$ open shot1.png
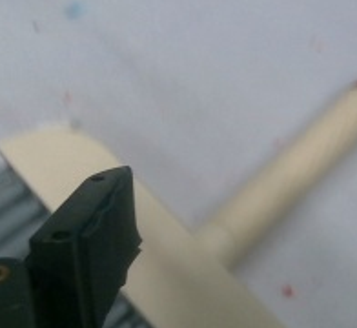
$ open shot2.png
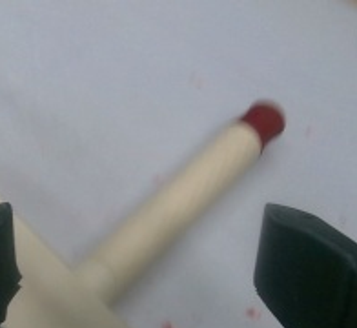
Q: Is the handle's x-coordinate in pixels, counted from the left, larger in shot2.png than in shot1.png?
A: no
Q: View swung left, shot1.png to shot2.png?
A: no
